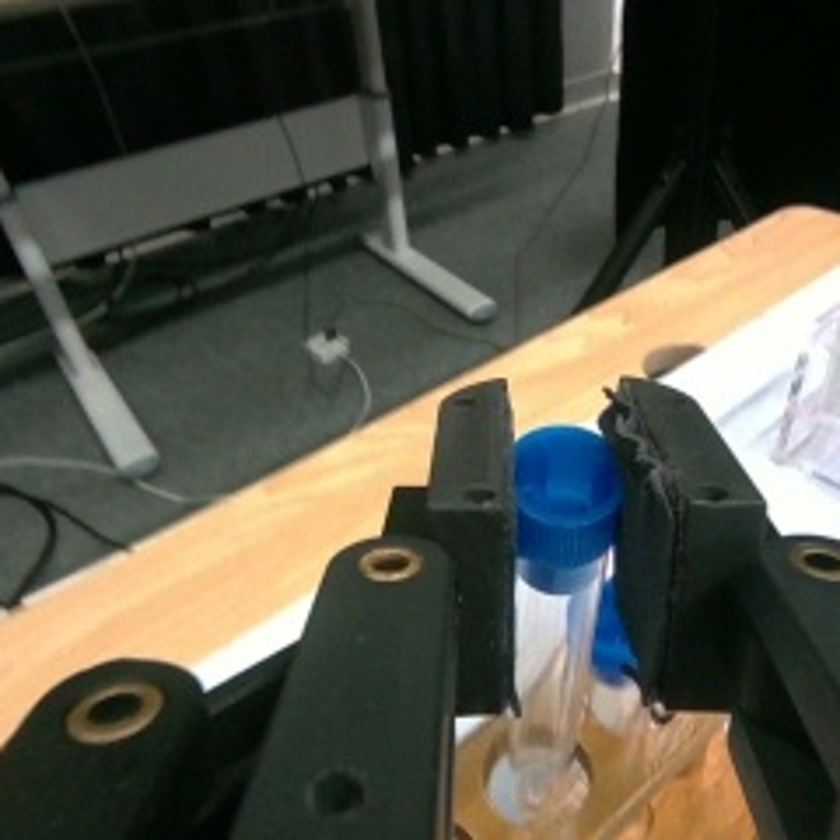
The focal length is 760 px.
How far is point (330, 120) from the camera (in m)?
1.618
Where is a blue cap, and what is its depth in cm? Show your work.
Pixel: (568, 491)
Edges: (568, 428), (568, 593)
Span in the image = 593 − 428 = 165 px
Physical span ≈ 2.0 cm
Depth = focal length × physical span ÷ span in the image = 760 × 2.0 ÷ 165 = 9.2 cm
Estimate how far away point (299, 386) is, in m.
1.480
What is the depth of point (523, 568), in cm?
9.3
